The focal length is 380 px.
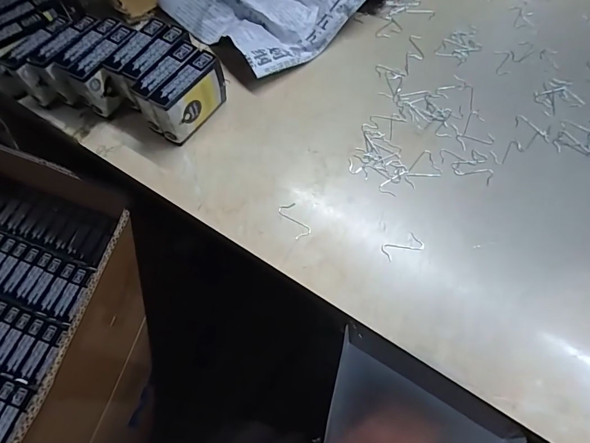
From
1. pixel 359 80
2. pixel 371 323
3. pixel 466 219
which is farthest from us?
pixel 359 80

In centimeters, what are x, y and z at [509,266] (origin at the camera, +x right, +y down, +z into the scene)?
(17.9, 3.8, 31.5)

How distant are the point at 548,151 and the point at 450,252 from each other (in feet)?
0.501

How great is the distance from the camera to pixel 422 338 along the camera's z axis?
29.3 cm

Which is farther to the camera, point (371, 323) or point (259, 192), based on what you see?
point (259, 192)

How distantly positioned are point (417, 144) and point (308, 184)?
116mm

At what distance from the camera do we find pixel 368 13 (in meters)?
0.447

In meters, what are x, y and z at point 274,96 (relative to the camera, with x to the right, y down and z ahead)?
(-0.021, -0.131, 0.395)

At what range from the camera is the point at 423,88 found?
398 millimetres

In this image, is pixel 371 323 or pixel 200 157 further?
pixel 200 157

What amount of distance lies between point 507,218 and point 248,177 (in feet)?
0.775

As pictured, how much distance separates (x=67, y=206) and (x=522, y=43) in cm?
59.6

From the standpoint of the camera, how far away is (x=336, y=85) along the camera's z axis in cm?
39.7

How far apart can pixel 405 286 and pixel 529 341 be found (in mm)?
99

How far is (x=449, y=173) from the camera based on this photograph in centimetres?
35.4

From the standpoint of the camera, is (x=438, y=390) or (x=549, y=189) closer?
(x=438, y=390)

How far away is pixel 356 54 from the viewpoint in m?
0.415

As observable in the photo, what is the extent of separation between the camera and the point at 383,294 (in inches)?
12.13

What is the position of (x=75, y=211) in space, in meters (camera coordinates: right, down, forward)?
(-0.296, -0.014, 0.509)

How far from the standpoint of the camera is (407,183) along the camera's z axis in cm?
35.1

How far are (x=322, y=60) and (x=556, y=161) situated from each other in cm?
25.4

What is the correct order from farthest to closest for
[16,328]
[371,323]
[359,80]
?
1. [16,328]
2. [359,80]
3. [371,323]

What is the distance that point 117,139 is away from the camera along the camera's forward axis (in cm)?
37.0
